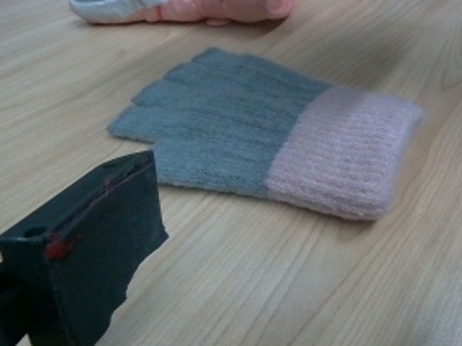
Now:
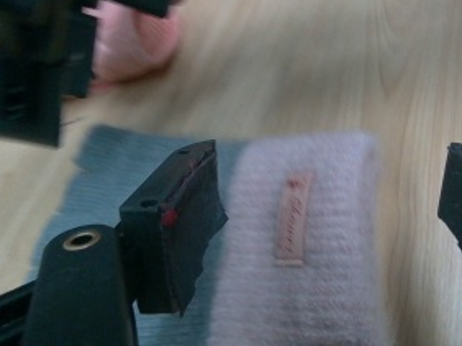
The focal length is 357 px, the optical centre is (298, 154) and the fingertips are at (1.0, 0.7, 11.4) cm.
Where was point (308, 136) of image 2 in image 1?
[373, 93]
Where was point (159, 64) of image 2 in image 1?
[274, 19]
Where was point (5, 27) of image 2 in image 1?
out of view
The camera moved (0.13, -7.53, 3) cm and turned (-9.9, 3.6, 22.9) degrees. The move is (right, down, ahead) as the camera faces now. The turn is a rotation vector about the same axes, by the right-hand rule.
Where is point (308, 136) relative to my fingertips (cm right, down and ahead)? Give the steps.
Match in image 1: (373, 93)
Lens distortion: small
Without the rotation = (373, 93) rotated by (9.9, -3.6, -22.9) degrees = (310, 8)
Shift in y = 8 − 136 = -128 px
Pixels from centre = 8 − 154 = -146 px
Depth = (focal length × move down − pixels from centre × move ahead) ÷ shift = (357 × (-7.53) − (-146) × 3) ÷ (-128) = (-2688.21 − (-438)) ÷ (-128) = -2250.21 ÷ (-128) = 17.6 cm
Right of the camera = (x − centre x) × depth ÷ focal length = (308 − 298) × 17.6 ÷ 357 = 0.5 cm
Down from the camera = (y − centre y) × depth ÷ focal length = (136 − 154) × 17.6 ÷ 357 = -0.9 cm
Offset = (right, down, depth) − fingertips = (0.5, -0.9, 17.6) − (1.0, 0.7, 11.4) = (-0.5, -1.6, 6.2) cm
Between the fingers? no
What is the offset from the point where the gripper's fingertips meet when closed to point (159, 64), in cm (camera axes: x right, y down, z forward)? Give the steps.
Match in image 1: (274, 19)
Lens distortion: small
Without the rotation = (274, 19) rotated by (9.9, -3.6, -22.9) degrees = (180, -30)
Shift in y = -30 − 64 = -94 px
Pixels from centre = -30 − 154 = -184 px
Depth = (focal length × move down − pixels from centre × move ahead) ÷ shift = (357 × (-7.53) − (-184) × 3) ÷ (-94) = (-2688.21 − (-552)) ÷ (-94) = -2136.21 ÷ (-94) = 22.7 cm
Right of the camera = (x − centre x) × depth ÷ focal length = (159 − 298) × 22.7 ÷ 357 = -8.8 cm
Down from the camera = (y − centre y) × depth ÷ focal length = (64 − 154) × 22.7 ÷ 357 = -5.7 cm
Offset = (right, down, depth) − fingertips = (-8.8, -5.7, 22.7) − (1.0, 0.7, 11.4) = (-9.8, -6.4, 11.3) cm
Between the fingers? no
